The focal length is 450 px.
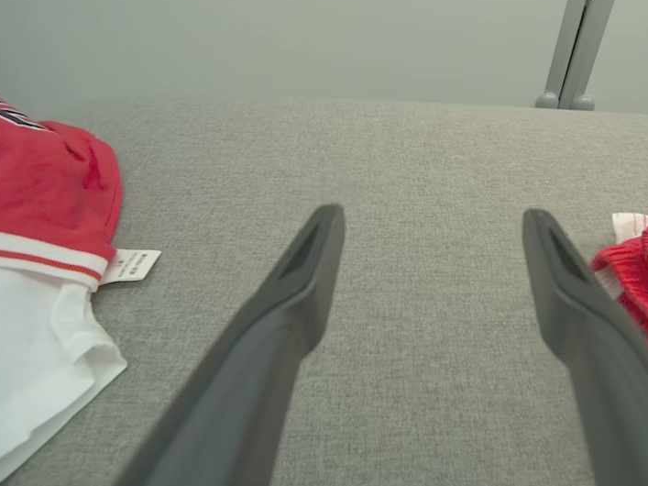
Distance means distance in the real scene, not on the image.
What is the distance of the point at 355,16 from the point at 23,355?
620 millimetres

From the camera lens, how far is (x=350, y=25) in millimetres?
666

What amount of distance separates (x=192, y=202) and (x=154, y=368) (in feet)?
0.370

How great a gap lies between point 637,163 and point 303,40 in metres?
0.544

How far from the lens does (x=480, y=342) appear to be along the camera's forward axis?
0.657ft

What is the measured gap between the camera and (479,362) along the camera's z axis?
0.193 metres

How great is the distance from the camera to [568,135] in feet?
1.113

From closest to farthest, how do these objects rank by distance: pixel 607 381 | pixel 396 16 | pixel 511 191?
pixel 607 381, pixel 511 191, pixel 396 16

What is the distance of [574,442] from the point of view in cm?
16.6

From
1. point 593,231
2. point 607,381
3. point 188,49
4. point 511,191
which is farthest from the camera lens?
point 188,49

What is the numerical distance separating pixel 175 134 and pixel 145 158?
3.7 cm

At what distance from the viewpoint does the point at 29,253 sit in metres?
0.218

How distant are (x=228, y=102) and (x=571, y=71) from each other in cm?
57.7

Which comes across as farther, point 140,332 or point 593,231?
point 593,231

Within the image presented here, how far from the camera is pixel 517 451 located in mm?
168

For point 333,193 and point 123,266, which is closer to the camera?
point 123,266

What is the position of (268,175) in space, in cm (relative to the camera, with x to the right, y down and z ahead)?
(-3.6, -4.5, 30.7)

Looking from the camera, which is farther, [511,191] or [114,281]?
[511,191]

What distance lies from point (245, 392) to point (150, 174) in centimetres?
27.6

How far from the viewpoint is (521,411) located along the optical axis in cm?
17.7

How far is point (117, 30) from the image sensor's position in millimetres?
720

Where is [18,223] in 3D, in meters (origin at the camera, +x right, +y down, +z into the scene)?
(-0.132, -0.010, 0.221)

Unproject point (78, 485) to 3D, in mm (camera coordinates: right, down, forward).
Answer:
(-84, 84, 180)
